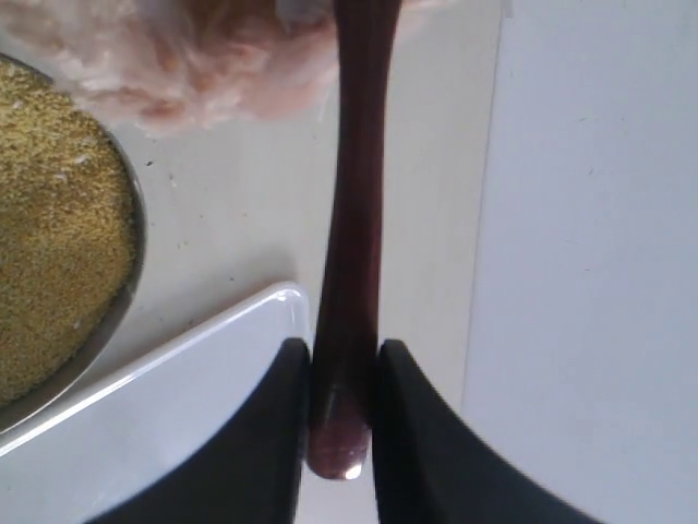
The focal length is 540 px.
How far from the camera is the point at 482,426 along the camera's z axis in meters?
0.744

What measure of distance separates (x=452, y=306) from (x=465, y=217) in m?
0.117

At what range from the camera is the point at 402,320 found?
561mm

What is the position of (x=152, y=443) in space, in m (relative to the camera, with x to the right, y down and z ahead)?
(-0.133, 0.140, 0.371)

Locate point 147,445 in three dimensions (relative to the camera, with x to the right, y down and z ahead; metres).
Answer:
(-0.135, 0.141, 0.368)

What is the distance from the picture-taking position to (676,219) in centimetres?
44.3

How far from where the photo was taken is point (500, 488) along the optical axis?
0.225 ft

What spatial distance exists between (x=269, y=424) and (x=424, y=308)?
516 mm

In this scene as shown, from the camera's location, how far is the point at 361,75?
4.17 inches

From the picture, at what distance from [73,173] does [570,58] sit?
0.395 meters

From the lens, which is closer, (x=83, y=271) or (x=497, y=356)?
(x=83, y=271)

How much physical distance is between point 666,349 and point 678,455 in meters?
0.120

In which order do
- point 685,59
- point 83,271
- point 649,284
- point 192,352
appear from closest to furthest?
point 83,271, point 192,352, point 685,59, point 649,284

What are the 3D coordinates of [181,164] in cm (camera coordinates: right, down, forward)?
(-9.4, -4.2, 30.7)

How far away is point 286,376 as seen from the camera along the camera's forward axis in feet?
0.319

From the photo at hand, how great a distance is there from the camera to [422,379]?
0.099 metres

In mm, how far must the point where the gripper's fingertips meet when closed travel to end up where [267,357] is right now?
316

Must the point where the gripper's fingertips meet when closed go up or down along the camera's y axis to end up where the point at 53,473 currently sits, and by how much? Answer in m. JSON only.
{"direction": "down", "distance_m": 0.107}

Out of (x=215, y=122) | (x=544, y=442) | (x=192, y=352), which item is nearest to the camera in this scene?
(x=215, y=122)

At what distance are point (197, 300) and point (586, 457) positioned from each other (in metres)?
0.506

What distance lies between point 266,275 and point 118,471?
160 millimetres

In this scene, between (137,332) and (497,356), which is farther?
(497,356)

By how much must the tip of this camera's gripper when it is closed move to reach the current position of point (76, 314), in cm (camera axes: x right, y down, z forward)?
(-11.2, 0.0, 10.6)

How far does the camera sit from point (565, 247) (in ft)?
1.733

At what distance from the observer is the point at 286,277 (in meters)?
0.406

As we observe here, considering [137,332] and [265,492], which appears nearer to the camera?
[265,492]

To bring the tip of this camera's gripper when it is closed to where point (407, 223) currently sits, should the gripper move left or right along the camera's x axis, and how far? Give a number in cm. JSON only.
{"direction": "right", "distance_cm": 5.7}
